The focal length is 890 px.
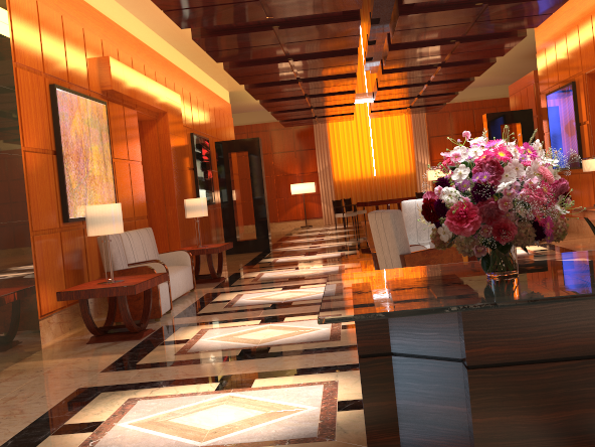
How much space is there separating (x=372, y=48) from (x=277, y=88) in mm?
3038

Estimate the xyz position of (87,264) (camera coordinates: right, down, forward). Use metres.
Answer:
(-2.36, 0.46, 10.01)

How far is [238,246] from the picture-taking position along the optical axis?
19545 mm

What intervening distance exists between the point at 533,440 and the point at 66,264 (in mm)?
6817

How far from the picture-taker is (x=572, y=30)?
1462 centimetres

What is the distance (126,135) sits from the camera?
1235 cm

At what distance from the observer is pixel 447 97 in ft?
75.6

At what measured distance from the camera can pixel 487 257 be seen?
386 cm

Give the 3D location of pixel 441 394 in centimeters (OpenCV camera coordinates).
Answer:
(57, 67, 355)

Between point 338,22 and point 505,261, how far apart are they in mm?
7798

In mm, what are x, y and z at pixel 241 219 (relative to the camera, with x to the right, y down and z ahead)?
(-1525, -100, 24343)

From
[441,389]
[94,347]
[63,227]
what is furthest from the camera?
[63,227]

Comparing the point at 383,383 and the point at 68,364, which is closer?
the point at 383,383

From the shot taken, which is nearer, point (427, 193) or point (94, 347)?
point (427, 193)

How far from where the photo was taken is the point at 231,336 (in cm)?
785

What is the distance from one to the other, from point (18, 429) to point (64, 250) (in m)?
4.26

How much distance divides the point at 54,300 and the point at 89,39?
370cm

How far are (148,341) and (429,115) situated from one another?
78.2 ft

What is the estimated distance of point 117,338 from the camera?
8304 mm

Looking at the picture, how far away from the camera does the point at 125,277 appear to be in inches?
349

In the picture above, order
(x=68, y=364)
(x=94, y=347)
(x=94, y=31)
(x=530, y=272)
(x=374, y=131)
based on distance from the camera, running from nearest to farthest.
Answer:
1. (x=530, y=272)
2. (x=68, y=364)
3. (x=94, y=347)
4. (x=94, y=31)
5. (x=374, y=131)

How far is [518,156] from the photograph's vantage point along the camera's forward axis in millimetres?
3746

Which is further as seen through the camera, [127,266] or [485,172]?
[127,266]
